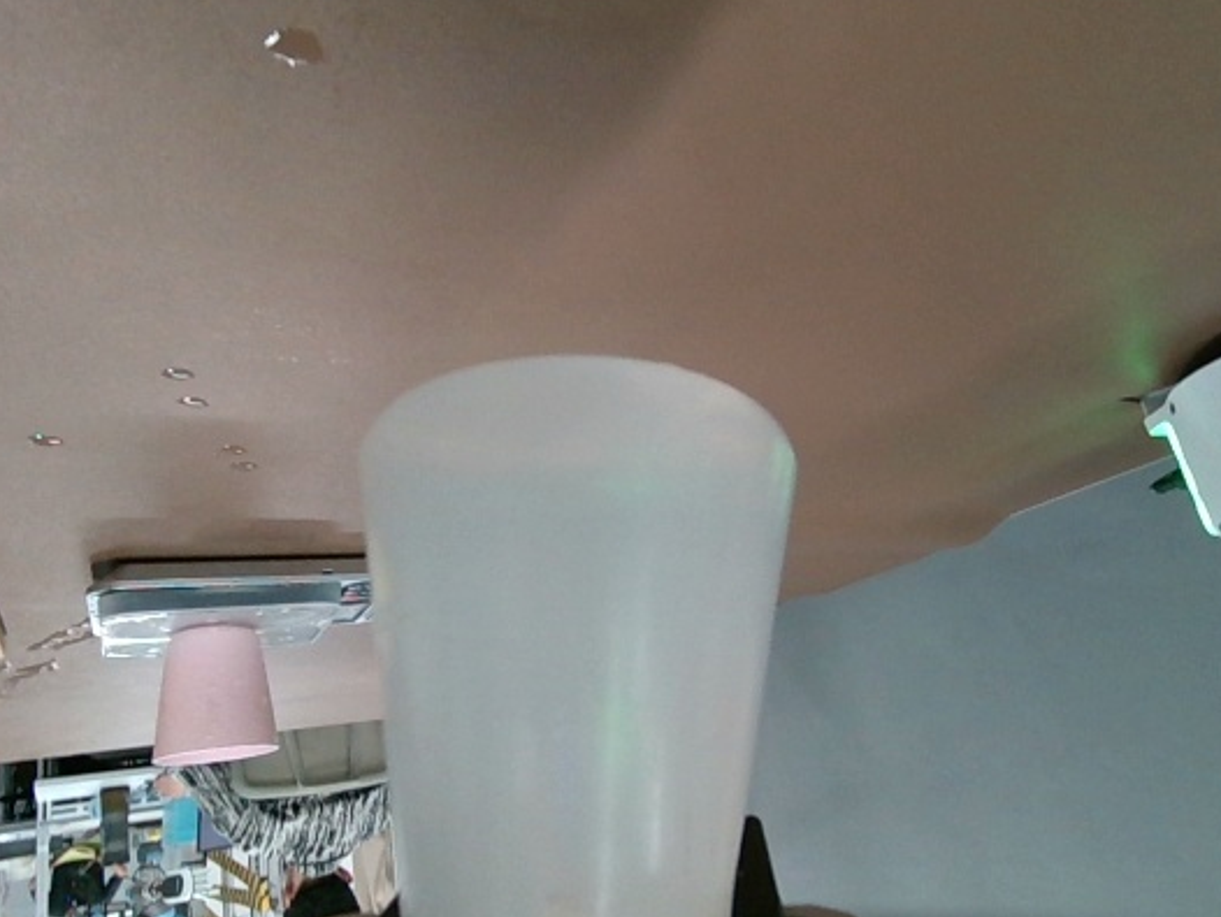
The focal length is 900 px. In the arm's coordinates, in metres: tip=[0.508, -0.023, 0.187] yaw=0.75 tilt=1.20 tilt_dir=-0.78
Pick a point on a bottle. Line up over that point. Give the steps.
Bottle: pixel (576, 713)
Where the gripper would land: (506, 14)
Gap right in the picture ≈ 0.003 m
Gap up in the picture ≈ 0.064 m (measured in the arm's xy plane; from this camera angle, the point appears below the landing spot)
Picture right, in the arm's axes = (cos(yaw), sin(yaw)) = (cos(0.75), sin(0.75)) = (0.732, 0.682)
Picture up, in the arm's axes = (-sin(yaw), cos(yaw)) = (-0.682, 0.732)
Move = gap right × picture right + gap up × picture up = 0.003 × (0.732, 0.682) + 0.064 × (-0.682, 0.732) = (-0.041, 0.049) m
Goal = tip + move = (0.508, -0.023) + (-0.041, 0.049) = (0.467, 0.026) m
Distance to move = √((-0.041)² + 0.049²) = 0.064 m
Lined up before the move (within 0.02 m)? 0.064 ≥ 0.02, so no
